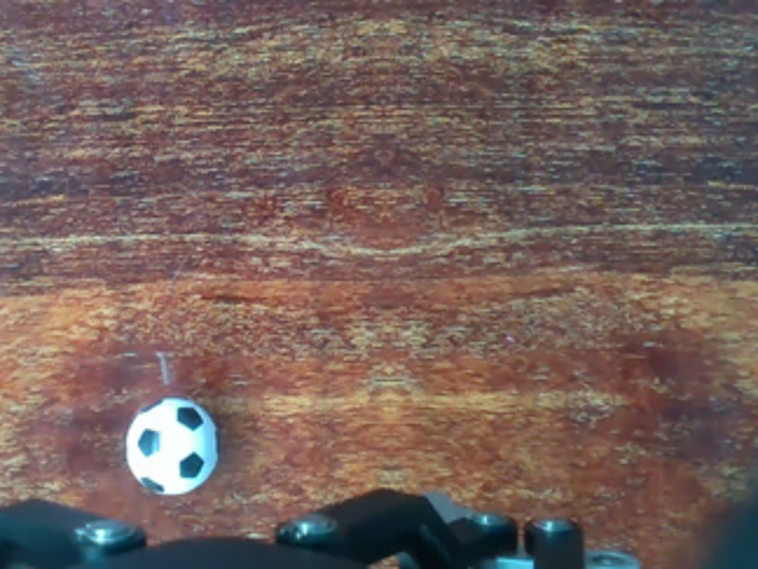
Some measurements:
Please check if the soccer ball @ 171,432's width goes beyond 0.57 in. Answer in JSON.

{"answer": true}

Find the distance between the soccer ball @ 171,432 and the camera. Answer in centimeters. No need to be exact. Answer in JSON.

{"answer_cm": 39}

